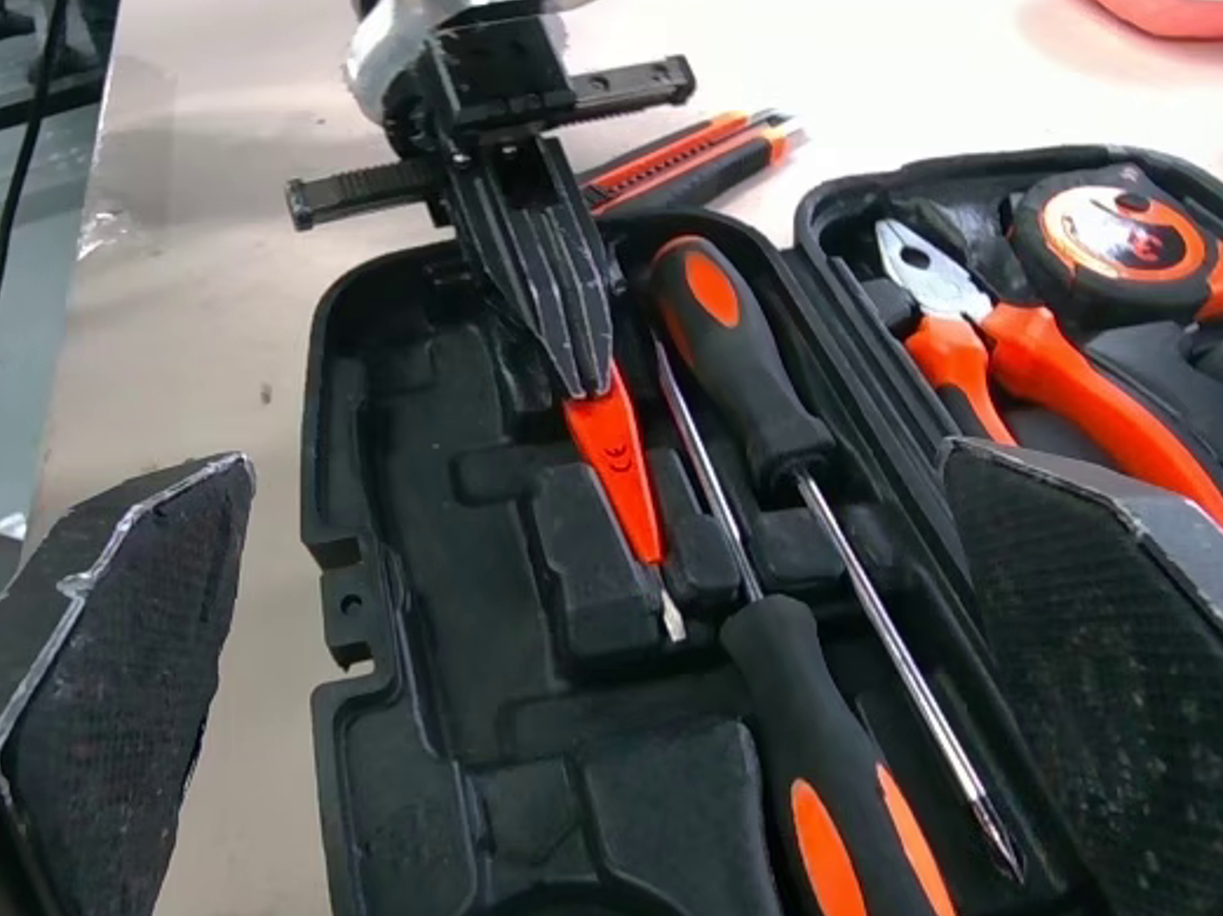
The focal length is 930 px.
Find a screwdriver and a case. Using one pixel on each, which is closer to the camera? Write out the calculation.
Screwdriver: pixel (717, 325), depth ~ 24.7 cm
Case: pixel (541, 771), depth ~ 18.1 cm
Comparison: 18.1 < 24.7
Closer: case
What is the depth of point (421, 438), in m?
0.249
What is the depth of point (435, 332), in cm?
27.5
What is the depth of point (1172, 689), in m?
0.065
